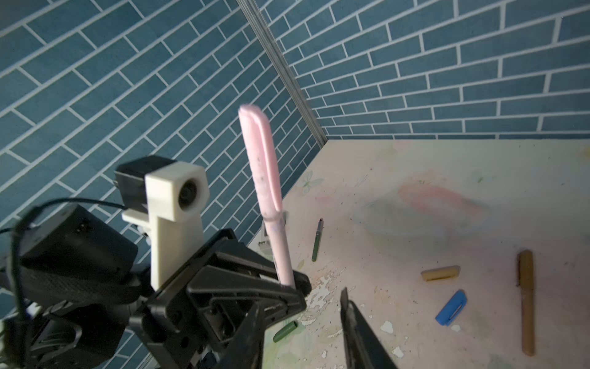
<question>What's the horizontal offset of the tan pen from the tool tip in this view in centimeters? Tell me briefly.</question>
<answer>34.8 centimeters right, roughly.</answer>
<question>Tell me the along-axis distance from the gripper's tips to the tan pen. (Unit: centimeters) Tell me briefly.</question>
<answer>Close to 17.7 centimeters.</answer>
